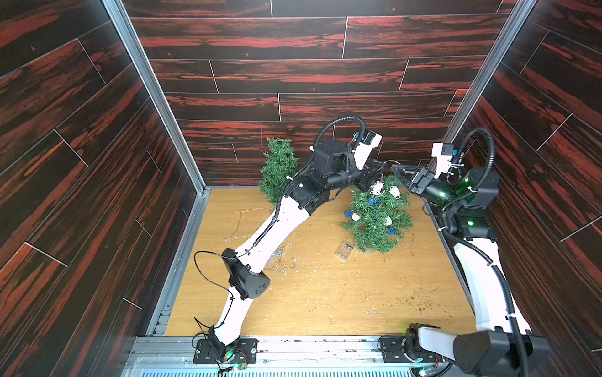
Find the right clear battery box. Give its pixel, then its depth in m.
(345, 248), 0.984 m
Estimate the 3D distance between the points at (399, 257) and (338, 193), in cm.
53.6
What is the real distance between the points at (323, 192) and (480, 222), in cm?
34.7
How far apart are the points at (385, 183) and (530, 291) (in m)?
0.513
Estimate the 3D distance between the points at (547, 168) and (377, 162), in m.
0.459
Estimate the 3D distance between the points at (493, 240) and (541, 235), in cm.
30.7
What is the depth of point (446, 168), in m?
0.574
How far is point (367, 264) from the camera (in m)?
0.961
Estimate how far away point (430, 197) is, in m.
0.580
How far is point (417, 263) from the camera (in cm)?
95.6
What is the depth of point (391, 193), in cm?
70.3
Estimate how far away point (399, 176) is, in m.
0.591
